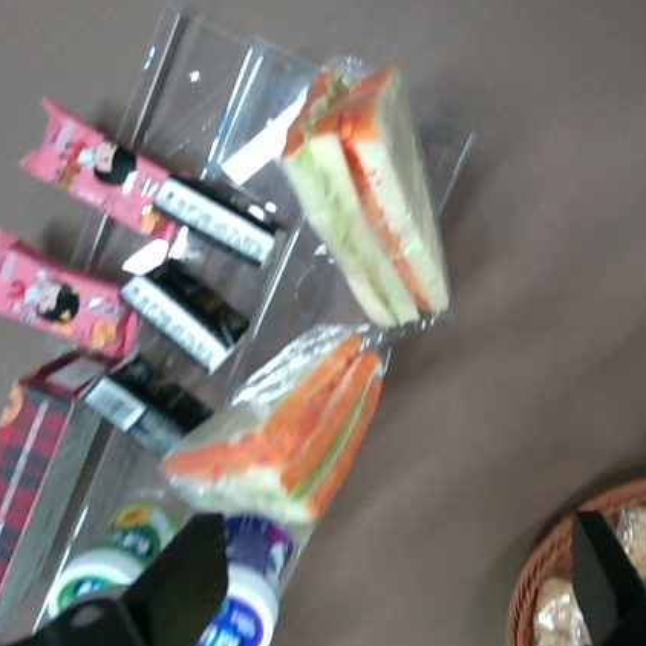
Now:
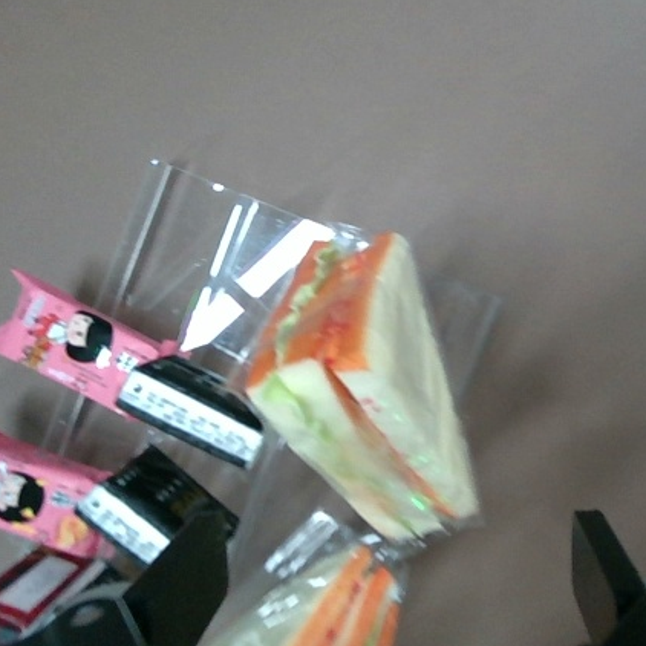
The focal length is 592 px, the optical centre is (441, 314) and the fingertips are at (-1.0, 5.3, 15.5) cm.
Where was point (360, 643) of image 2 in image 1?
[353, 394]
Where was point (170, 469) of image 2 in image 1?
[192, 276]
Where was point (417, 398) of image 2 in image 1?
[408, 187]
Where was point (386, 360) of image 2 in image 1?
[387, 142]
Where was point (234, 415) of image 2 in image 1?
[251, 222]
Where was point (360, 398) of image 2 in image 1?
[367, 170]
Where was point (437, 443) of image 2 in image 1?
[421, 227]
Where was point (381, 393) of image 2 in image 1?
[383, 166]
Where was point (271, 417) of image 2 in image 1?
[298, 184]
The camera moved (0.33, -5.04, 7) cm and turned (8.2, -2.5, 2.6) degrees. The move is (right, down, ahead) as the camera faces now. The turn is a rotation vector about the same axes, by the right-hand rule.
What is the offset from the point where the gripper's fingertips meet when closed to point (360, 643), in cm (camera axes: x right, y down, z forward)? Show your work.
Same point in image 1: (353, 394)
Lens distortion: small
With the camera's turn undone = (353, 394) rotated by (-8.2, 2.5, -2.6) degrees = (383, 485)
Disparity in y = 485 - 643 = -158 px
Pixels from centre = 485 - 314 = 171 px
Depth = (focal length × move down - pixels from centre × move ahead) / disparity = (592 × (-5.04) - 171 × 7) / (-158) = (-2983.68 - 1197) / (-158) = -4180.68 / (-158) = 26.5 cm
Right of the camera ≈ -3.7 cm
Down from the camera ≈ 14.9 cm
From the fingertips = (right, down, depth) - fingertips = (-3.7, 14.9, 26.5) - (-1.0, 5.3, 15.5) = (-2.7, 9.6, 11.0) cm
If I closed now, would that point be between the fingertips? no
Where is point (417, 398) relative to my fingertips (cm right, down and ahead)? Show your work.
Same point in image 1: (408, 187)
Lens distortion: small
With the camera's turn undone = (408, 187) rotated by (-8.2, 2.5, -2.6) degrees = (431, 275)
Disparity in y = 275 - 398 = -123 px
Pixels from centre = 275 - 314 = -39 px
Depth = (focal length × move down - pixels from centre × move ahead) / disparity = (592 × (-5.04) - (-39) × 7) / (-123) = (-2983.68 - (-273)) / (-123) = -2710.68 / (-123) = 22.0 cm
Right of the camera = (x - centre x) × depth / focal length = (417 - 441) × 22.0 / 592 = -0.9 cm
Down from the camera = (y - centre y) × depth / focal length = (398 - 314) × 22.0 / 592 = 3.1 cm
From the fingertips = (right, down, depth) - fingertips = (-0.9, 3.1, 22.0) - (-1.0, 5.3, 15.5) = (0.1, -2.2, 6.5) cm
If I closed now, would that point be between the fingertips? no
